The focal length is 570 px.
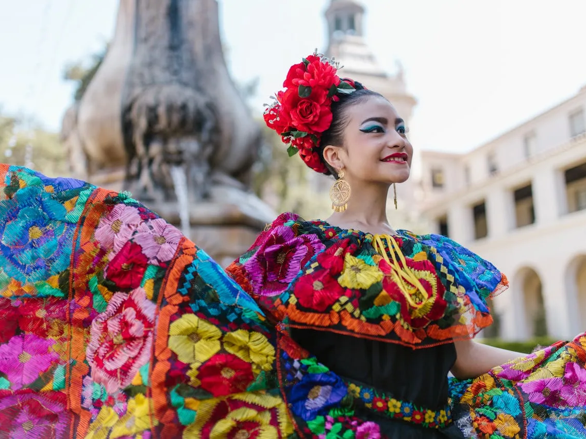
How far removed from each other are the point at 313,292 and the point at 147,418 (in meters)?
0.57

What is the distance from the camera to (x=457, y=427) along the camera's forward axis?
6.05 ft

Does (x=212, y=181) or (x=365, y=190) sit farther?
(x=212, y=181)

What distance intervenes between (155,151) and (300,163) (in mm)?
14894

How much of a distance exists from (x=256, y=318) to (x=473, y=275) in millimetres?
814

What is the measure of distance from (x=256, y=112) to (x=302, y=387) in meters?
17.8

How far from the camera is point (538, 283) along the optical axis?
2471cm

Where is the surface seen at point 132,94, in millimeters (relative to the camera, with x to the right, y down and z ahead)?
(-1539, -1197, 5465)

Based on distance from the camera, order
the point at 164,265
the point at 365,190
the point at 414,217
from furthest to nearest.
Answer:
the point at 414,217 → the point at 365,190 → the point at 164,265

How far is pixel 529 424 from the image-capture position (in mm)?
1879

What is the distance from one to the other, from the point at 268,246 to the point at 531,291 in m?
25.4

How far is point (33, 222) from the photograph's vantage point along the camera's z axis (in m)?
1.81

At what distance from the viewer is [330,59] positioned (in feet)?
7.58

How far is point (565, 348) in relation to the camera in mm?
2073

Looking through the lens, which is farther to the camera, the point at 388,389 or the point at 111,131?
the point at 111,131

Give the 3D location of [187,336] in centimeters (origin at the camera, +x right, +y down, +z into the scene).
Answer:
(-30, 33, 161)

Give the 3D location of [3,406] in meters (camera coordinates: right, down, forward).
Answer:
(-0.88, 0.57, 1.72)

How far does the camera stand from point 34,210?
5.96 feet

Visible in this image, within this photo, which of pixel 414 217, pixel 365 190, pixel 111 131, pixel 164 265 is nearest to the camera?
pixel 164 265

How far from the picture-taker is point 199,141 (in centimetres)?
556

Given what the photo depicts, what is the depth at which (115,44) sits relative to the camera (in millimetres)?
6049

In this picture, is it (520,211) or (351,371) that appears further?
(520,211)

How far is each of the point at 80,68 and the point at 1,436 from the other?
1898 centimetres
